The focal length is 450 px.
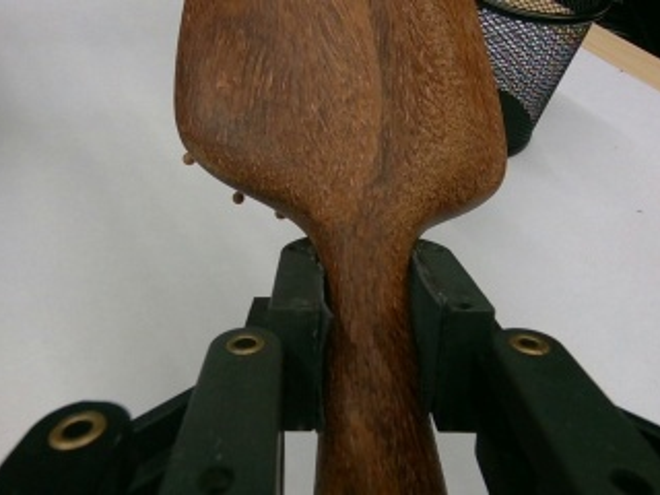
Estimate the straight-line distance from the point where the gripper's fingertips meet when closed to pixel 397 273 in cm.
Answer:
2.2

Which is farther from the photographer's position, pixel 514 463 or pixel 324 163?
pixel 324 163

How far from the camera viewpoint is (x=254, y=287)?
229mm

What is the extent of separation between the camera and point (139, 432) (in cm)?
6.4

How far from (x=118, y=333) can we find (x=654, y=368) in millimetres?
258

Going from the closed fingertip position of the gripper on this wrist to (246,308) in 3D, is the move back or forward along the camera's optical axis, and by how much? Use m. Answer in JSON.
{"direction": "forward", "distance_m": 0.109}

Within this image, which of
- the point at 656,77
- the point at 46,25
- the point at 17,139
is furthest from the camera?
the point at 656,77

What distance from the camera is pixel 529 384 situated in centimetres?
6.0

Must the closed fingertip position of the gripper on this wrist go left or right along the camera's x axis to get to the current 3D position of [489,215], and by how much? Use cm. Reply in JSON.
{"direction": "right", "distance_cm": 8.9}

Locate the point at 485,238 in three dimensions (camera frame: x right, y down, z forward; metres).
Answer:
(0.090, -0.005, 0.260)

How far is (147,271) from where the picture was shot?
230 mm

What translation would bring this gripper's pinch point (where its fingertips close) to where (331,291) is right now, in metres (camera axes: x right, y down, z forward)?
(-0.007, 0.003, -0.021)

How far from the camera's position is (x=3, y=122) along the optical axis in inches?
11.31

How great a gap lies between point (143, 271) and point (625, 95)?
15.08 inches

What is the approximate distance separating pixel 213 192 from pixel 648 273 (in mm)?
253

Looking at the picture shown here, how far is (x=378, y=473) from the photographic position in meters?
0.075

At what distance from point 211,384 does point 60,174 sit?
10.13 inches

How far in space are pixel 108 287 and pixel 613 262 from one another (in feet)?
0.902

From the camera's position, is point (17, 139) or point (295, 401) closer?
point (295, 401)

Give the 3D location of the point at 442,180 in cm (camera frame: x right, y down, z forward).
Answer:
(2.4, -1.4, 9.6)

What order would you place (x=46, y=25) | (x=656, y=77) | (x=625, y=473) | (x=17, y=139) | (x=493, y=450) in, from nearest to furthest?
1. (x=625, y=473)
2. (x=493, y=450)
3. (x=17, y=139)
4. (x=46, y=25)
5. (x=656, y=77)

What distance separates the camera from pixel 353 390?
8.1 cm

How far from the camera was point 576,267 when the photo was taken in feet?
0.827

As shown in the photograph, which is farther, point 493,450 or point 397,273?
point 397,273

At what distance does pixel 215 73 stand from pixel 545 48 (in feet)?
0.688

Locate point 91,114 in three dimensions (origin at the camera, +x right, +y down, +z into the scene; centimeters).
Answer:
(-16.0, -9.0, 29.8)

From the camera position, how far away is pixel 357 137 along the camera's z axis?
9.6cm
